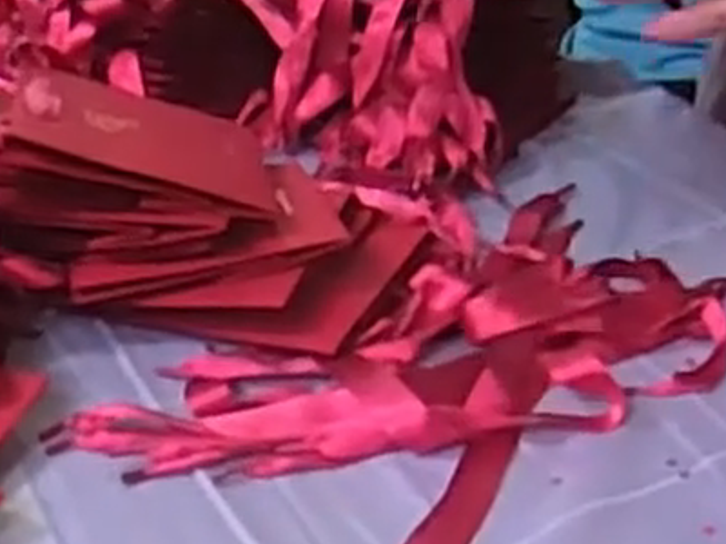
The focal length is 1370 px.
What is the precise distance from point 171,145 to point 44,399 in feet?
0.538

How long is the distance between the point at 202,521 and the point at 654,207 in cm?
38.3

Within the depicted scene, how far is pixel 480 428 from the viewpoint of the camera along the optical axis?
23.88 inches

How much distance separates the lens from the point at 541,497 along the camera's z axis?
57.3 cm

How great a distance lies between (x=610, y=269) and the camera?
71.5 cm

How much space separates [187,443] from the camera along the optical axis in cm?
59.3

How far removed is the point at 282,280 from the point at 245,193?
0.073m

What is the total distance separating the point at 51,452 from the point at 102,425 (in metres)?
0.025

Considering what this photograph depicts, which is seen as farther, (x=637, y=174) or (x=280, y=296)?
(x=637, y=174)

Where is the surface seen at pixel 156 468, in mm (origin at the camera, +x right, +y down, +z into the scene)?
(-88, 83, 586)

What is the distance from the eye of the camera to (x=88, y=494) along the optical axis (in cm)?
57.5

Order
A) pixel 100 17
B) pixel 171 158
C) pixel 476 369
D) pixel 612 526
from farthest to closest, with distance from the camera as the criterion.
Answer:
pixel 100 17 > pixel 171 158 > pixel 476 369 > pixel 612 526

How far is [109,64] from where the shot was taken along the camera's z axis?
0.856m

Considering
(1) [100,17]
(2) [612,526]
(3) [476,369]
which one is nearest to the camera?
(2) [612,526]

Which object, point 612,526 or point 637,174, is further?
point 637,174

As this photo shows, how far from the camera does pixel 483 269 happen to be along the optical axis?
75.5 centimetres

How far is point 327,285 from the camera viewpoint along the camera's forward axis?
2.314ft

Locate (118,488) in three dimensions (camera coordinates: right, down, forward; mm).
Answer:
(-103, 91, 578)

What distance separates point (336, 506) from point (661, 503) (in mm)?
133

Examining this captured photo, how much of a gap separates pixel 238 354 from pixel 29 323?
0.382ft

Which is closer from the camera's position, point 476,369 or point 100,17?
point 476,369

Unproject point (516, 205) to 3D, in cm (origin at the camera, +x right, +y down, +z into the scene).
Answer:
(9.3, -4.1, 83.1)

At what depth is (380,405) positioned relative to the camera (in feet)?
1.959
